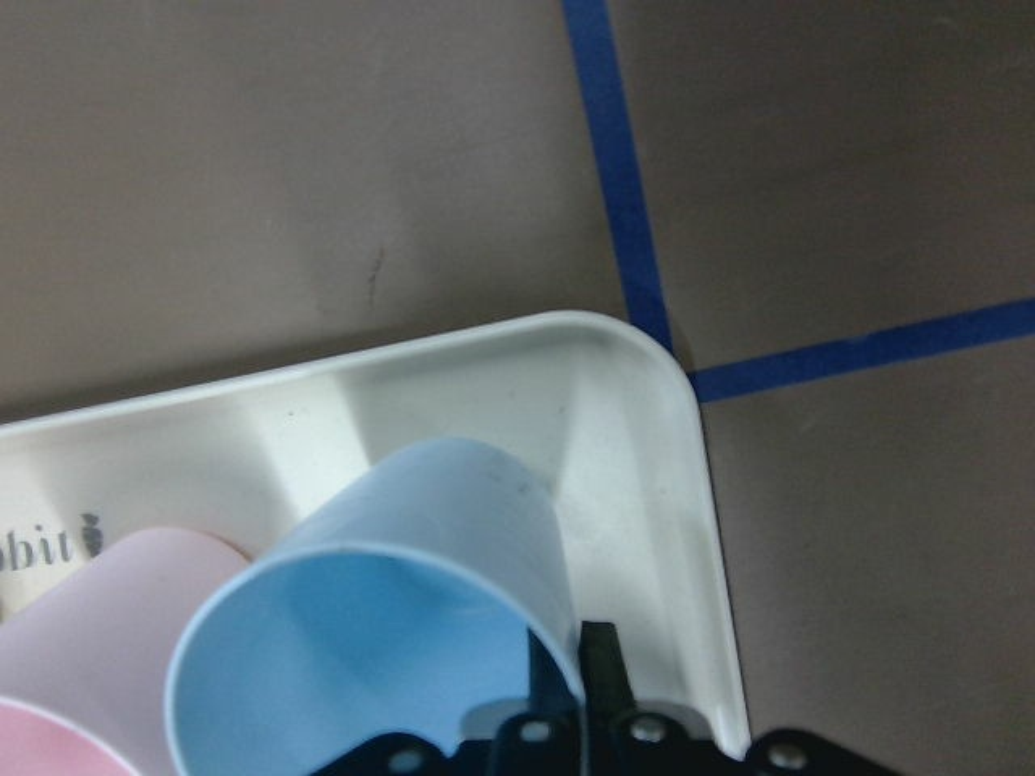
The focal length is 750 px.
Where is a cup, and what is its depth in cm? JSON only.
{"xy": [385, 618], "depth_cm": 19.0}
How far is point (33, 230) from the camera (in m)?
0.205
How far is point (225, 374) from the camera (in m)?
0.216
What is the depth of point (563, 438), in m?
0.211
